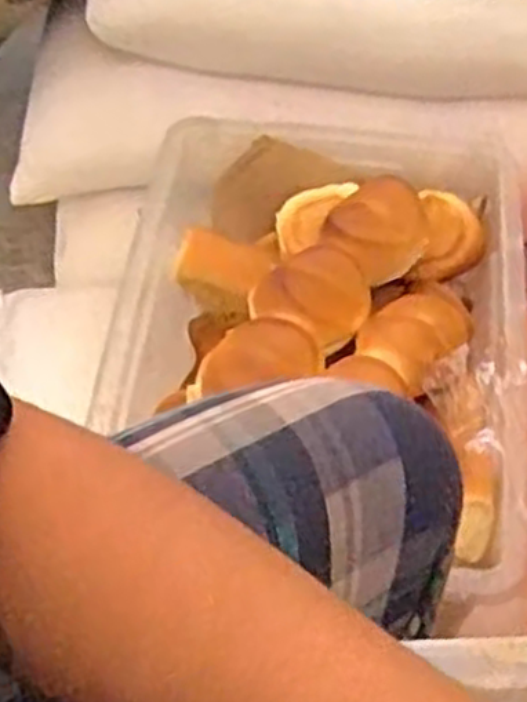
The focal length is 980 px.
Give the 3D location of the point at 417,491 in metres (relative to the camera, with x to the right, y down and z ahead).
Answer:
(0.071, 0.065, 0.446)

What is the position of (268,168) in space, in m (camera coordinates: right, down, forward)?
(0.007, -0.149, 0.833)

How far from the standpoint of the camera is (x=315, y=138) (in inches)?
32.59

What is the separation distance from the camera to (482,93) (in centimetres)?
84.3

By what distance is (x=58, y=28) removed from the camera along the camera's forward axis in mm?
885

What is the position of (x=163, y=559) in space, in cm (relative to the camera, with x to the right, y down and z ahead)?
(-2.8, 6.1, 28.7)

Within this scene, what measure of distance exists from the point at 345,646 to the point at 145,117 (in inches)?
27.44

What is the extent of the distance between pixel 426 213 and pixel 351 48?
15.2cm

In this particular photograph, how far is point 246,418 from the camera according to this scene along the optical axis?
45.2 cm

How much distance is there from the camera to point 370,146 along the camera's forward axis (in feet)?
2.717

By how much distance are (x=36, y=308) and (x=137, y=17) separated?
28.7 cm

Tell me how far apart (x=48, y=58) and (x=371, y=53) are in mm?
284

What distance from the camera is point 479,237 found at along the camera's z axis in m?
0.778

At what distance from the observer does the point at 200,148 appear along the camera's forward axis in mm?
828

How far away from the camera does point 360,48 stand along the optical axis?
2.695 ft

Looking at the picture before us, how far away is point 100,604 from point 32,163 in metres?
0.714

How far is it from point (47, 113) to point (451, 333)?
0.442 meters

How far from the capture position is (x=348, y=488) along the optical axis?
0.427 metres
